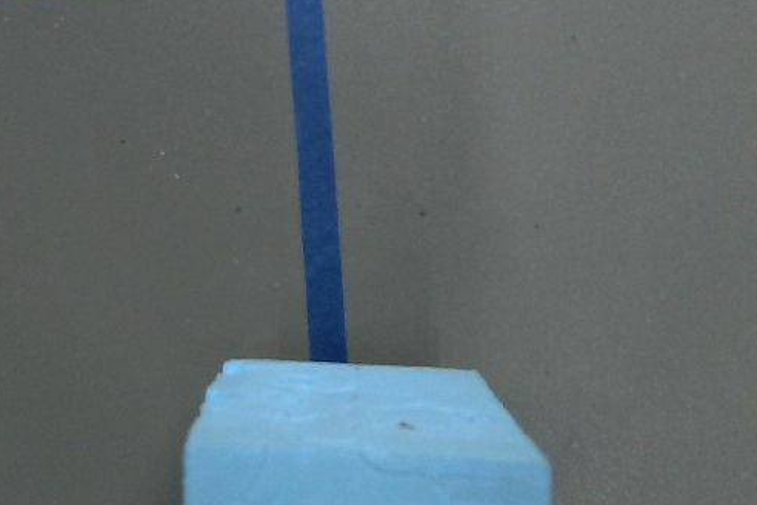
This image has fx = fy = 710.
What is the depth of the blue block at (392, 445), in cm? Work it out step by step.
Real size ≈ 5.7 cm
Edge pixels: (186, 445), (534, 445)
Apparent size = 534 - 186 = 348 px
Distance from the camera = focal length × real size / apparent size = 710 × 5.7 / 348 = 11.6 cm
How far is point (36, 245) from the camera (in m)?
0.20
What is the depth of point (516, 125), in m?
0.19
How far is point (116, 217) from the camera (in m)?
0.20
